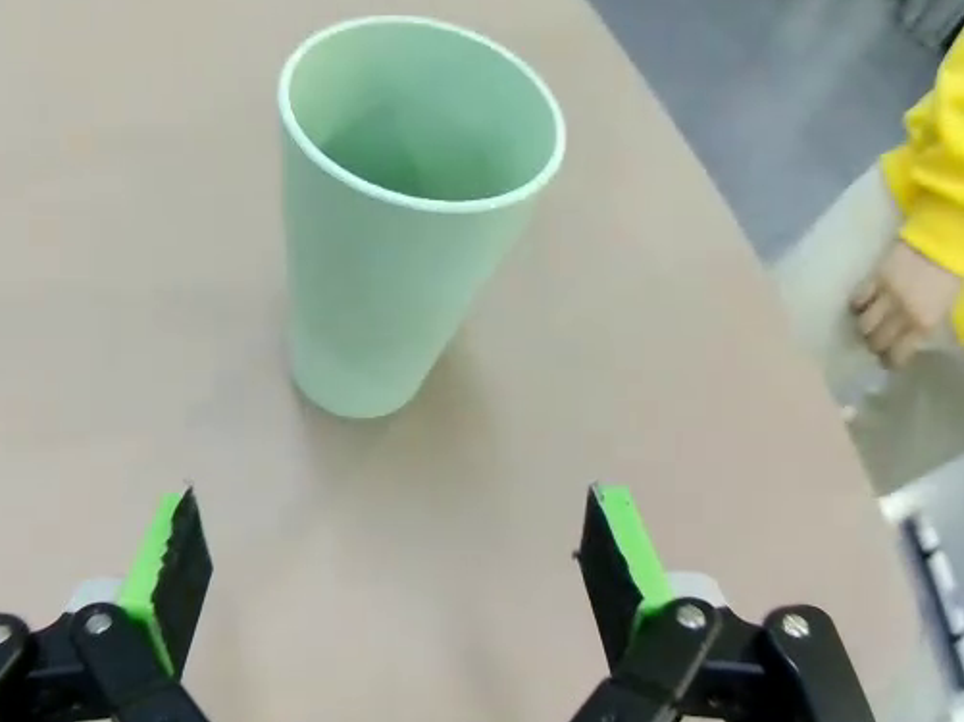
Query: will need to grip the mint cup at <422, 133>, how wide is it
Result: I'd put it at 78 millimetres.
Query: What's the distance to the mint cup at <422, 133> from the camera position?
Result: About 260 millimetres.
